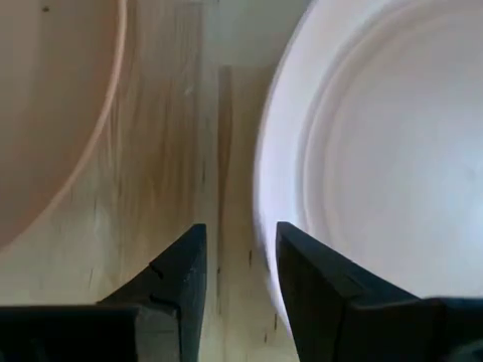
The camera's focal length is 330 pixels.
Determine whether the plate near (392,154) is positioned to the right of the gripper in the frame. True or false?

True

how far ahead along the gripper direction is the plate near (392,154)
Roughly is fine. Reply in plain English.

Along where the gripper points, the separation between its tips and the plate near (392,154) is 3 centimetres.

